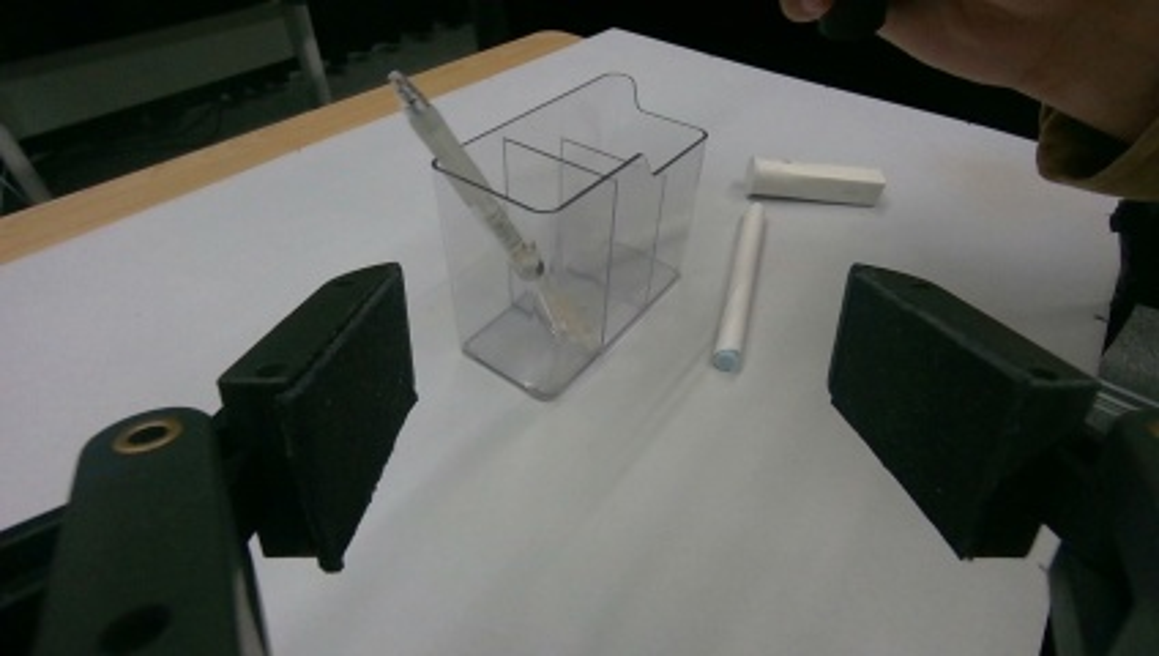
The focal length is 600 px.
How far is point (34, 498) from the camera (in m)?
0.233
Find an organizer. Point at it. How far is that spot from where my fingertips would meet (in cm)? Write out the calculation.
Where the fingertips would meet: pixel (632, 338), depth ≈ 11.2 cm
Organizer: pixel (624, 211), depth ≈ 24.9 cm
Ahead = object depth - fingertip depth = 24.9 - 11.2 = 13.7 cm
Right of the fingertips ≈ 0.9 cm
Down from the fingertips ≈ -5.1 cm
Straight-line distance = sqrt(ahead^2 + right^2 + down^2) = sqrt(13.7^2 + 0.9^2 + (-5.1)^2) = 14.6 cm
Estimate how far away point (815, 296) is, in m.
0.336
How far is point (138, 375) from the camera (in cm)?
28.1
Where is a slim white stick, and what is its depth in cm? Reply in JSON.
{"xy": [750, 230], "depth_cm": 36.3}
